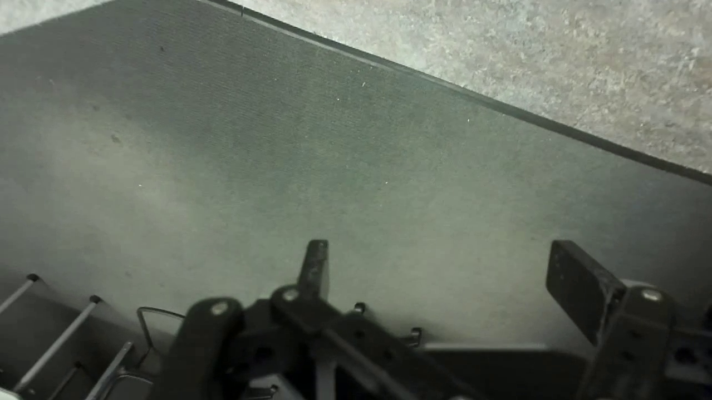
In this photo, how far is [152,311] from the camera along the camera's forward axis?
307.8 cm

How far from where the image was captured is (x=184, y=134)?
6.404 ft

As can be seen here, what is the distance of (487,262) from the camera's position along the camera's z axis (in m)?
1.906

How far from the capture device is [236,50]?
1.617m

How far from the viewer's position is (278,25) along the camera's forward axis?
1.516m

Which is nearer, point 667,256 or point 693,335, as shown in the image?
point 693,335

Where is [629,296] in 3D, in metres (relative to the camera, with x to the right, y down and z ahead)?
(0.077, 0.027, 0.115)

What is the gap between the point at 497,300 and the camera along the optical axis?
6.652 feet

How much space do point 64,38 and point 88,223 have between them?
4.148ft

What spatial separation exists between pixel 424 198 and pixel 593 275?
5.541 ft

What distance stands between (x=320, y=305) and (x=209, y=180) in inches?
83.44

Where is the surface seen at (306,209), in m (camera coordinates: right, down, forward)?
(-0.245, 0.047, 2.020)

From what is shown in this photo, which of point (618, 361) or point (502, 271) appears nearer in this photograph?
point (618, 361)

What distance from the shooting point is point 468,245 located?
6.167 ft

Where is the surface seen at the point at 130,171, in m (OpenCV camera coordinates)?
(-1.222, -0.154, 2.216)

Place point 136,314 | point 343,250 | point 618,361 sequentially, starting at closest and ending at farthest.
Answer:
point 618,361
point 343,250
point 136,314

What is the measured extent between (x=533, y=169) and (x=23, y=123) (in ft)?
8.416

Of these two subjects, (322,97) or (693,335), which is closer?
(693,335)

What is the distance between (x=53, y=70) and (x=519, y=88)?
6.777 feet

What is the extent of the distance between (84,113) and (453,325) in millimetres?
2210

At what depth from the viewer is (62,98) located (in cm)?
201.8

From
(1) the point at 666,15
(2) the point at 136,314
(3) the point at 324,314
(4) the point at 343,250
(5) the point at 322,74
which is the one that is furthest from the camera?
(2) the point at 136,314

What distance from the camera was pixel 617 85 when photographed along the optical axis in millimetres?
1383
